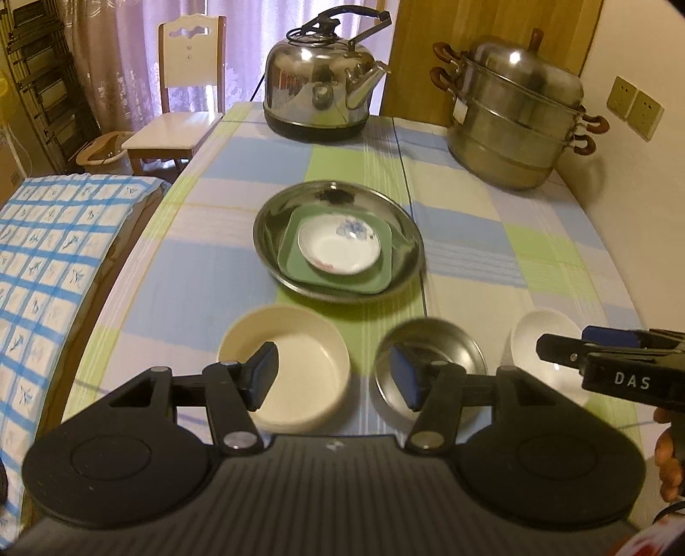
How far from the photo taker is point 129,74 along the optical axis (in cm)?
126.5

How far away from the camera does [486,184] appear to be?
0.565 metres

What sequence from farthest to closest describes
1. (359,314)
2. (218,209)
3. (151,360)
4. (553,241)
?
(553,241) > (218,209) > (359,314) > (151,360)

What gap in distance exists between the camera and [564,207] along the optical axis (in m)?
0.560

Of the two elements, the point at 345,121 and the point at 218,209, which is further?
the point at 345,121

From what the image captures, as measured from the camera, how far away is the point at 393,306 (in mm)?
368

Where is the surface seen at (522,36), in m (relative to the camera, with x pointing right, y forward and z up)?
(0.430, 0.483, 0.535)

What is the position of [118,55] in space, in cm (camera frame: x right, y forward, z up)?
(-120.3, 116.0, 120.1)

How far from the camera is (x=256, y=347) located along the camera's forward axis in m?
0.303

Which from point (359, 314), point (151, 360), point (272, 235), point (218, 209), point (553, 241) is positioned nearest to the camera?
point (151, 360)

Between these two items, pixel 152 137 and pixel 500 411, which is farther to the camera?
pixel 152 137

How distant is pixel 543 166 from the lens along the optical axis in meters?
0.501

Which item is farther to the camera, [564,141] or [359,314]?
[564,141]

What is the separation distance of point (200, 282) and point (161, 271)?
0.190 feet

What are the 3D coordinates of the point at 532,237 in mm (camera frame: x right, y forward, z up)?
(346, 478, 58)

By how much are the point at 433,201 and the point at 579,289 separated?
295 millimetres

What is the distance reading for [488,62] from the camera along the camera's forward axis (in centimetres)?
42.7

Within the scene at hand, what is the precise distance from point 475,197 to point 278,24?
51.22 inches

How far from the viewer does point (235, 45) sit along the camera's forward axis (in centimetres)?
121.6

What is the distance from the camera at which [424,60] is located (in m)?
0.586

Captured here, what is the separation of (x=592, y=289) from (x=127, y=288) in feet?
2.305

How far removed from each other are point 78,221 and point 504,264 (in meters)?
1.111

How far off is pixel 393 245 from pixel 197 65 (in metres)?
1.446
